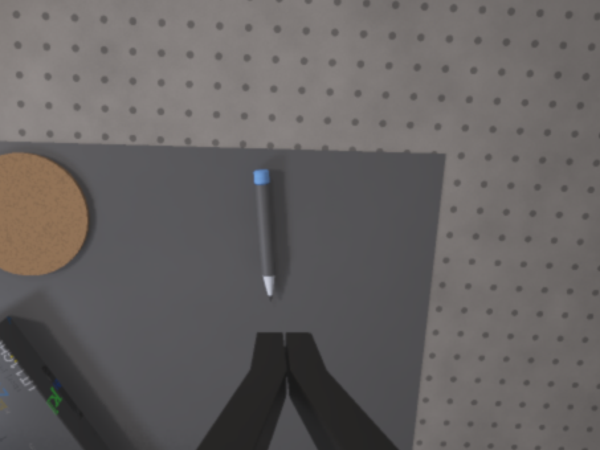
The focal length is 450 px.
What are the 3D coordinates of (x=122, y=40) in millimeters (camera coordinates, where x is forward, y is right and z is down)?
(272, -114, -119)

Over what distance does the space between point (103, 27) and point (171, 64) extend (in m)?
0.048

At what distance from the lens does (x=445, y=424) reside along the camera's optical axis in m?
0.360

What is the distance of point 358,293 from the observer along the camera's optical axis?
0.328m

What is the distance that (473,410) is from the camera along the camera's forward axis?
36.0cm

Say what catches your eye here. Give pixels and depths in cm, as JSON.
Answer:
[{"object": "pen", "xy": [265, 228], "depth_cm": 29.9}, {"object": "coaster", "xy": [25, 213], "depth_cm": 28.5}]

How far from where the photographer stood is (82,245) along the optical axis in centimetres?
29.8

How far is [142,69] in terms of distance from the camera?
27.7 cm

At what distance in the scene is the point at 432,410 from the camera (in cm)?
35.6

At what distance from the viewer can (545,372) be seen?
35.8 centimetres

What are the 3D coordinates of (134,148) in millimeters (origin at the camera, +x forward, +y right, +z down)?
(288, -111, -51)

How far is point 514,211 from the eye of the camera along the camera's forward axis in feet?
1.070
